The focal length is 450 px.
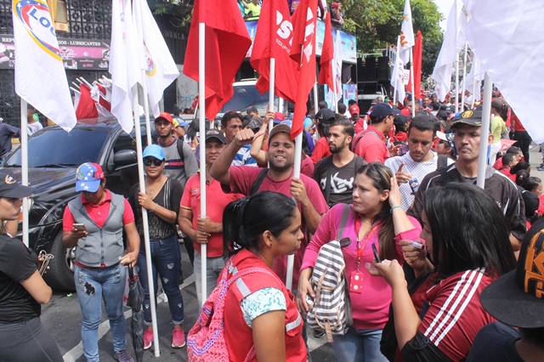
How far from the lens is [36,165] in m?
5.92

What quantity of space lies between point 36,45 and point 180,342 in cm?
283

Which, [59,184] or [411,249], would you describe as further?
[59,184]

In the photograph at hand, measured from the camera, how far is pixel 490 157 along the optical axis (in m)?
5.43

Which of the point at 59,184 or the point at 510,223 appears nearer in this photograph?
the point at 510,223

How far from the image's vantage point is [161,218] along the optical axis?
4.11 m

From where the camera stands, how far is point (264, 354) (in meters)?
1.78

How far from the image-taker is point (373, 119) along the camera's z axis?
5500 mm

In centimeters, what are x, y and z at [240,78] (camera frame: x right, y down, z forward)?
(-135, -445, 1952)

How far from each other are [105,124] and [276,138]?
13.3 feet

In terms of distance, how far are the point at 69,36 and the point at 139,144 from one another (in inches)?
505

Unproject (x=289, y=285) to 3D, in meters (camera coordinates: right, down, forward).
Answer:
(0.12, 0.72, 3.09)

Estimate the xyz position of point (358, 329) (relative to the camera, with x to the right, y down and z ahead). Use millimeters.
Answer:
(501, 861, 2609)

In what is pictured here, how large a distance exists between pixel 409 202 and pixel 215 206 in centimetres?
172

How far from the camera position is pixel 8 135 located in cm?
916

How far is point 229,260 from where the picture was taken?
2.15 m

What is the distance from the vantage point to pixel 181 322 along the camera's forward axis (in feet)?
14.1

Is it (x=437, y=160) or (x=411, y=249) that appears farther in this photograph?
(x=437, y=160)

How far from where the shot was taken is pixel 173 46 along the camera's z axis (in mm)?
18969

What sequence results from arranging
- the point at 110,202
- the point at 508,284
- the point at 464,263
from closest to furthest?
the point at 508,284, the point at 464,263, the point at 110,202

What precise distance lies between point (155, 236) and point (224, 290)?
2.36 metres

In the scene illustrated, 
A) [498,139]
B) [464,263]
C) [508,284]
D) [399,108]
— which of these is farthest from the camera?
[399,108]

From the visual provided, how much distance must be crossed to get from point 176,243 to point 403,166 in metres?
2.24
